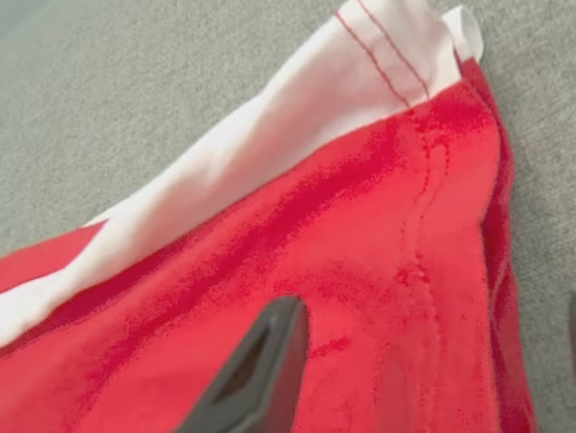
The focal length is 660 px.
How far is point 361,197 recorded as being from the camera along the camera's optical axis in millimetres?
144

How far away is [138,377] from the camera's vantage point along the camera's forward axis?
166 mm

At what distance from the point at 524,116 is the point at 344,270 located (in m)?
0.053

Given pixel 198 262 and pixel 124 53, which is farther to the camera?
pixel 124 53

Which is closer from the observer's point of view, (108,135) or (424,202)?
(424,202)

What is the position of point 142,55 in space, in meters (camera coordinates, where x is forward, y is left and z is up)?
(0.271, 0.053, 0.061)

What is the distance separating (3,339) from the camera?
209mm

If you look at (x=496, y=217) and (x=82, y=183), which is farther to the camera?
(x=82, y=183)

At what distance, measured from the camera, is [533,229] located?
0.129 meters

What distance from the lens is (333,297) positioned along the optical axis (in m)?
0.135

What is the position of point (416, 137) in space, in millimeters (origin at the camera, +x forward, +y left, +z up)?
(139, -28, 17)

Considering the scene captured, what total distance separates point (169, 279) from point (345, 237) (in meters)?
0.049

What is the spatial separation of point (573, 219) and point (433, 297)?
3.4 centimetres

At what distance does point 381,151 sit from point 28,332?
0.122 metres

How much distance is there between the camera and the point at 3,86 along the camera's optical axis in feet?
1.218

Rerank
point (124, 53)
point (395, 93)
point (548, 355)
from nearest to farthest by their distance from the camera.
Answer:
point (548, 355) → point (395, 93) → point (124, 53)

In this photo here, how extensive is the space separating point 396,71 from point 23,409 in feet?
0.427

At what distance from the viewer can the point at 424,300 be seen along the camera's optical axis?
0.118 metres

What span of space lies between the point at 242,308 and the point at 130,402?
38mm

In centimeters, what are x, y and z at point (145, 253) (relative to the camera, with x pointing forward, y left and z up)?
(17.8, 3.5, -1.0)

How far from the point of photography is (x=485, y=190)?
0.125 meters

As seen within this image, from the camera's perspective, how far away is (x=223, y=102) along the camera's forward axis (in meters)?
0.216

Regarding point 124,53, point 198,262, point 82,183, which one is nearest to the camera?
point 198,262
